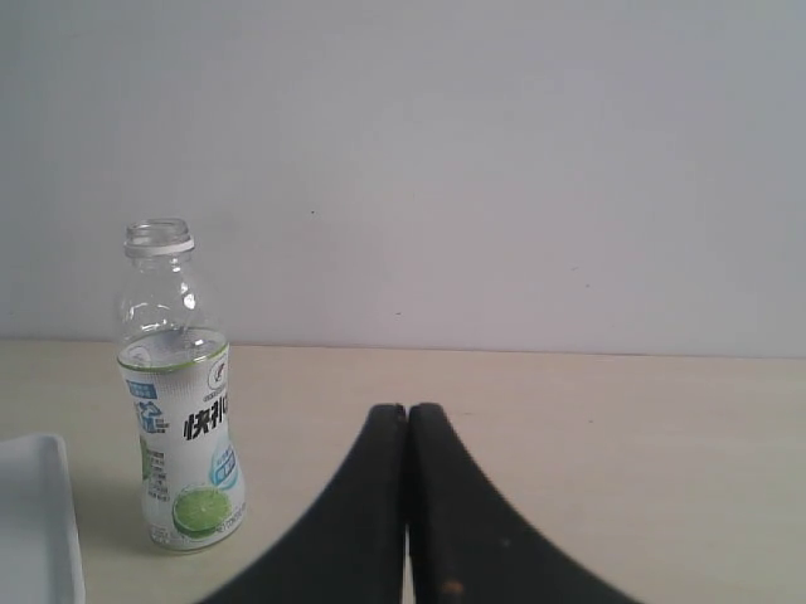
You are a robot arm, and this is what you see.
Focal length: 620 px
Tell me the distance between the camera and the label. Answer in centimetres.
42.9 centimetres

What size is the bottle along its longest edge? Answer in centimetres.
22.8 centimetres

